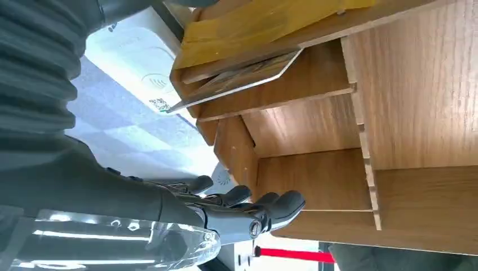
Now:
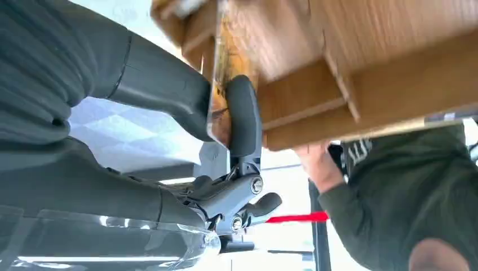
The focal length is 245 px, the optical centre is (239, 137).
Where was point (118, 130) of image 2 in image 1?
[135, 139]
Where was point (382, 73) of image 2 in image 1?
[417, 182]
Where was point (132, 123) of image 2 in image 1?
[149, 134]
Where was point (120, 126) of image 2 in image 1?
[138, 136]
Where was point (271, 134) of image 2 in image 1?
hidden
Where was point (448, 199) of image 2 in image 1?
out of view
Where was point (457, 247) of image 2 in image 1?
out of view
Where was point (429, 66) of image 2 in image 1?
[474, 189]
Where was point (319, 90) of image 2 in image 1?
[344, 191]
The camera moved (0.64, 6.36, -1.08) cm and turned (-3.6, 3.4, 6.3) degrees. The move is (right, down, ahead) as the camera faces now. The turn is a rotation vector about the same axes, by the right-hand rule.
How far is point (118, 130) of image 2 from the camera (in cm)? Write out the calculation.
Match in image 1: (135, 139)
Lens distortion: small
Corrected for the turn = (135, 139) rotated by (3.6, -3.4, -6.3) degrees = (117, 136)
Disparity in y = 136 − 130 = 6 px, too small to triangulate
Depth by eye ≈ 237.9 cm
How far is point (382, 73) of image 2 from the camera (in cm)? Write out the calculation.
Match in image 1: (417, 182)
Lens distortion: small
Corrected for the turn = (417, 182) rotated by (3.6, -3.4, -6.3) degrees = (397, 147)
Disparity in y = 147 − 73 = 74 px
Pixels from centre = 147 − 137 = 10 px
Depth = (focal length × move down − pixels from centre × move ahead) / disparity = (245 × 6.36 − 10 × (-1.08)) / 74 = (1558.2 − (-10.8)) / 74 = 1569 / 74 = 21.2 cm
